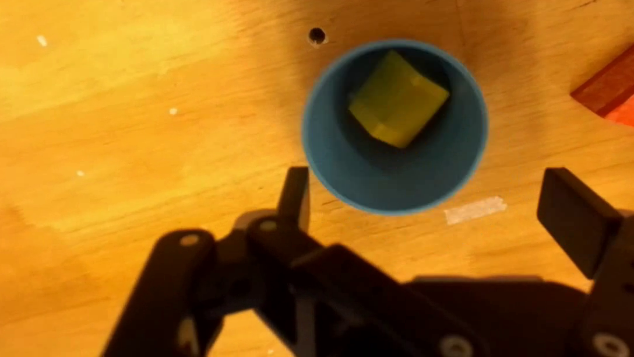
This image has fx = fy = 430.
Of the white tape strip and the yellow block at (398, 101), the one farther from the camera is the white tape strip.
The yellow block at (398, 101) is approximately 0.039 m in width.
